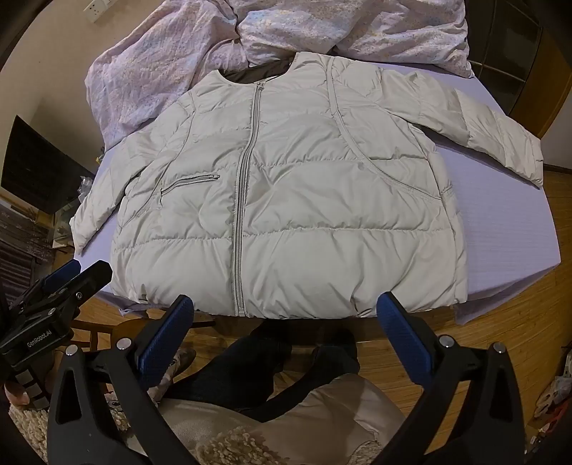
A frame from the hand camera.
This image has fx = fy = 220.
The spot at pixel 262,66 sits 0.404 m from the camera.
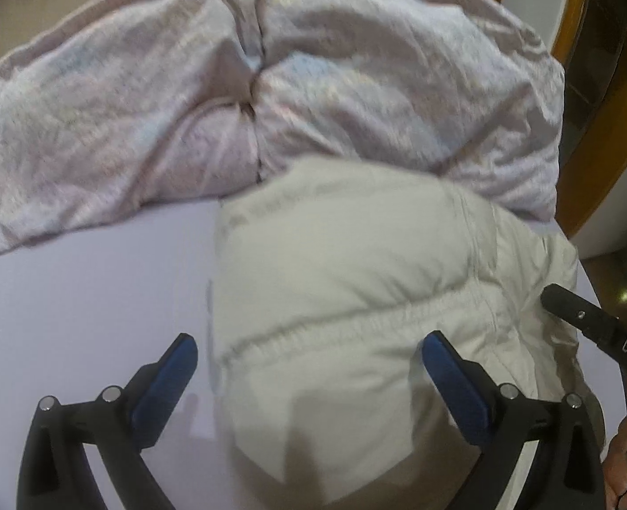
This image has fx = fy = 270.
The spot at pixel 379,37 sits 0.228 m from the camera.
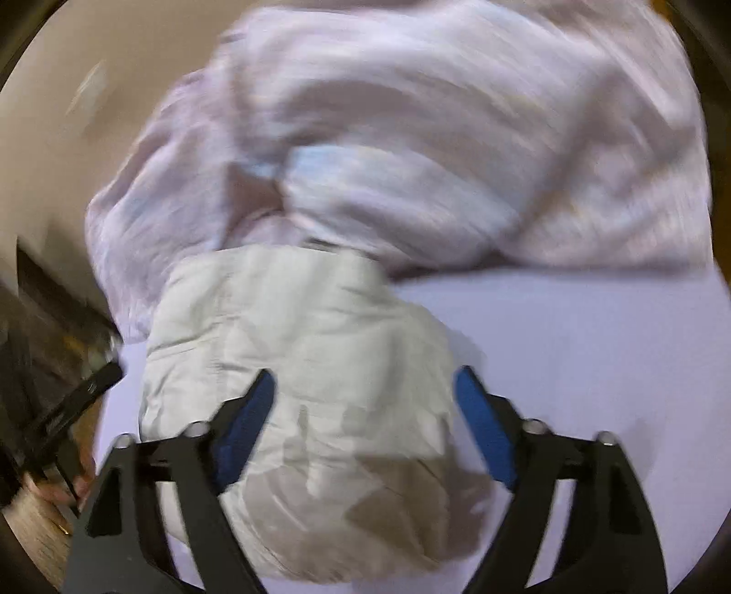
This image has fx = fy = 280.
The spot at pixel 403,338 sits 0.211 m from the camera.
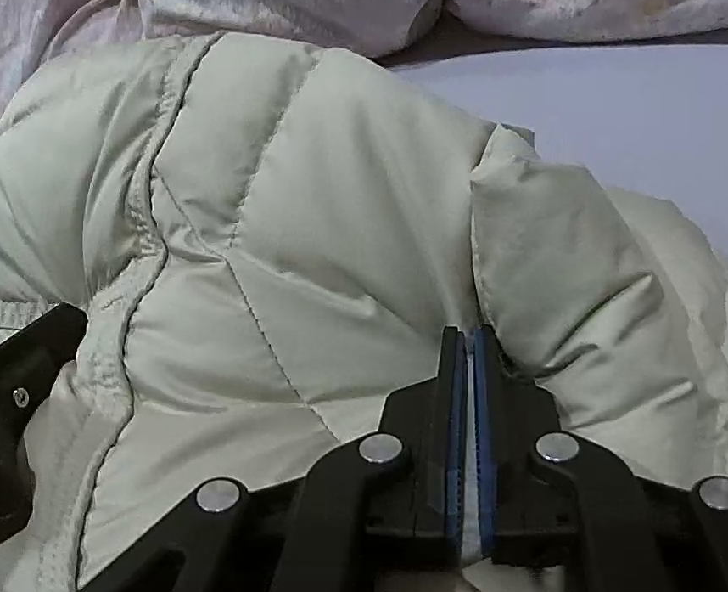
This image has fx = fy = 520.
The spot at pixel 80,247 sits 0.148 m from the camera.
